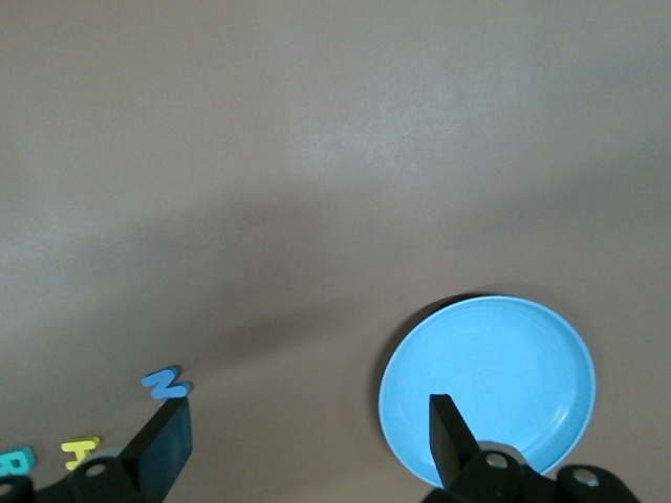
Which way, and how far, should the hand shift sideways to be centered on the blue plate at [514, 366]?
Just about 18.2 cm to the right.
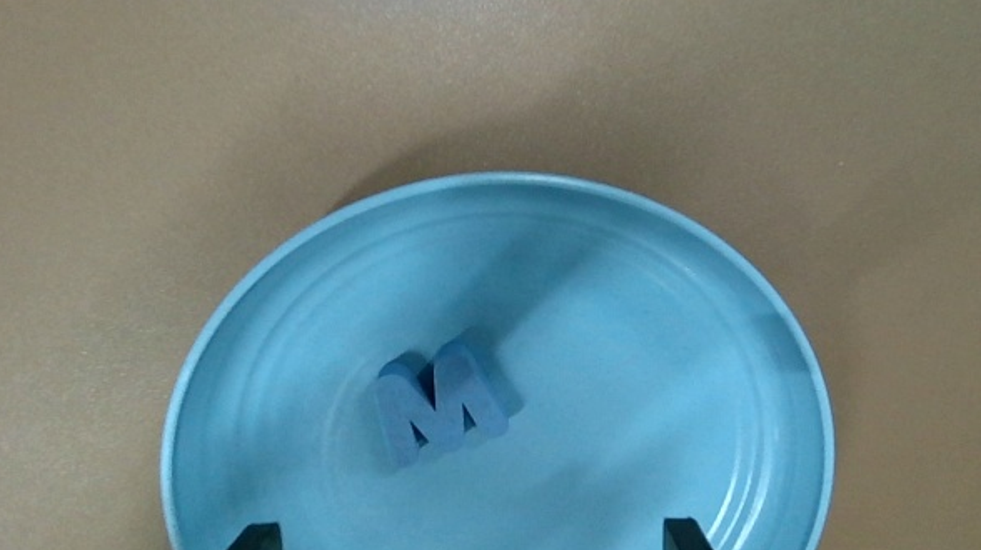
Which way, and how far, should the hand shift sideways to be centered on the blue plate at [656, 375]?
Just about 5.5 cm to the right.
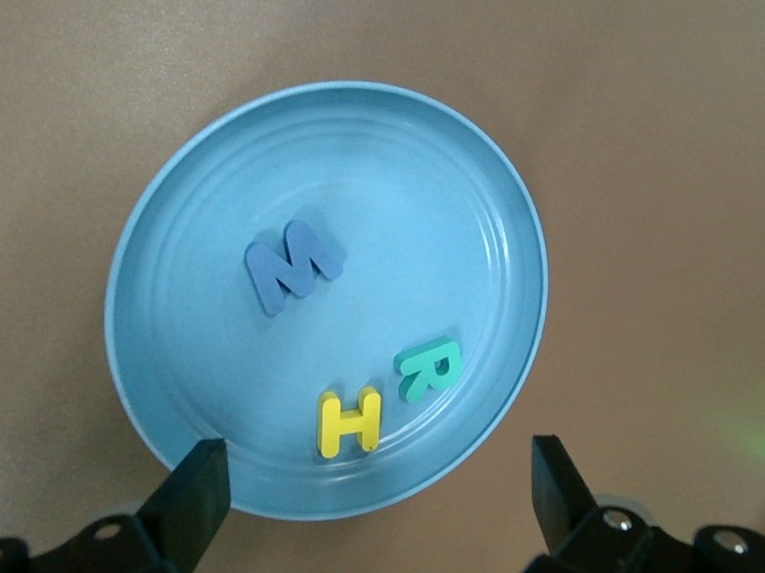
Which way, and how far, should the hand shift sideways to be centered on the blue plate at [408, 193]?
Just about 0.8 cm to the right.
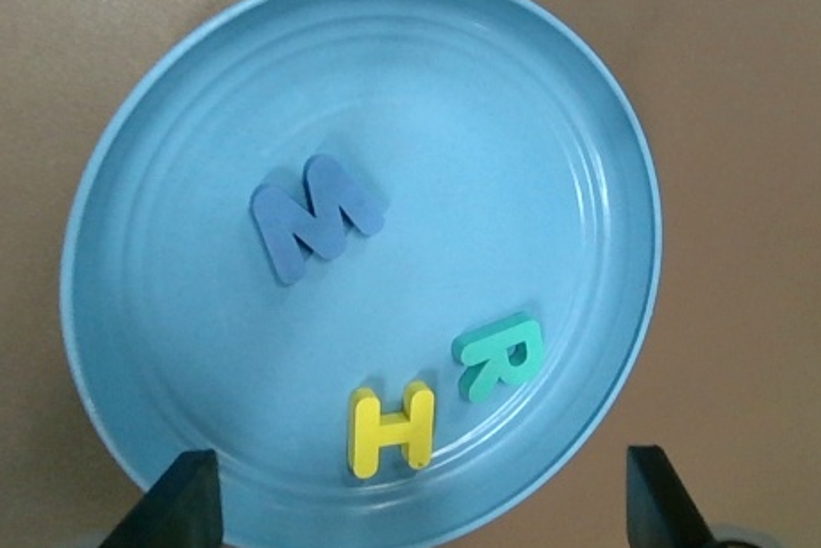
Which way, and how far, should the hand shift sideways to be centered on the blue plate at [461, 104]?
Just about 0.8 cm to the right.
